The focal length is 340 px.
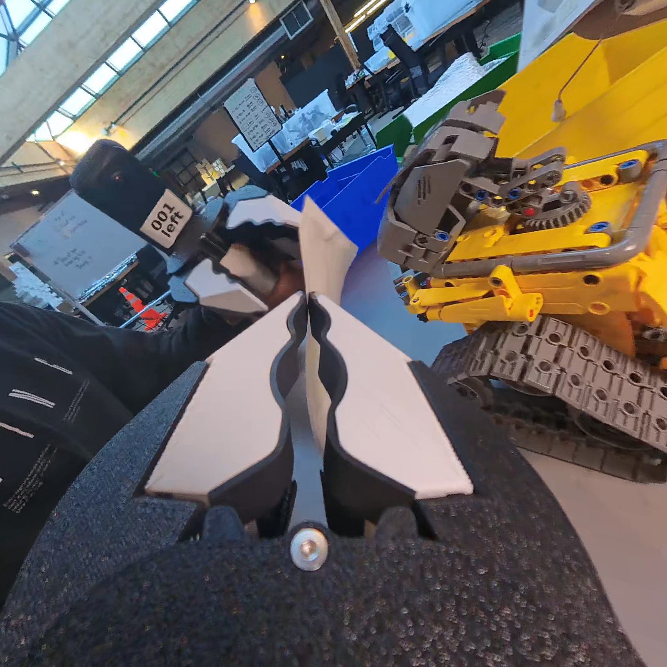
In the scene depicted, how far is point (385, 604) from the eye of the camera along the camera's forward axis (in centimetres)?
4.7

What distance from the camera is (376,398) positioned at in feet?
0.28

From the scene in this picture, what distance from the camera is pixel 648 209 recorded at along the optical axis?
0.14 m

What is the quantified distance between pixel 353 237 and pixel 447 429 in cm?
52.3

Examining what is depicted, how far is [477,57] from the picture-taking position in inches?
122.92

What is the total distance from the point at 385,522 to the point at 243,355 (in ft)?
0.19

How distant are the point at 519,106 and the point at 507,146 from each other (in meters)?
0.05

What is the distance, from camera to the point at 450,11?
129.41 inches

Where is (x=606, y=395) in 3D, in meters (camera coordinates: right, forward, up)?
(0.118, 0.157, -0.027)

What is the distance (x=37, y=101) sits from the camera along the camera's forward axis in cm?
392.1

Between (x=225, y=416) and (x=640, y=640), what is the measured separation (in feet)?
0.61

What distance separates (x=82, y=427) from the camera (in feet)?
1.00

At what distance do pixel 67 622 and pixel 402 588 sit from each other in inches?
1.75

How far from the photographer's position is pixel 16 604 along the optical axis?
1.84 inches

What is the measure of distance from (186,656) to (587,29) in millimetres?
346

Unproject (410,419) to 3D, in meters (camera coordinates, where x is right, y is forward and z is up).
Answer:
(0.017, 0.080, -0.020)

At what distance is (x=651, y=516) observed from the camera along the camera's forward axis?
16.6 centimetres

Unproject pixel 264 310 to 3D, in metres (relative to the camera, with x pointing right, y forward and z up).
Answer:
(-0.037, 0.178, 0.012)
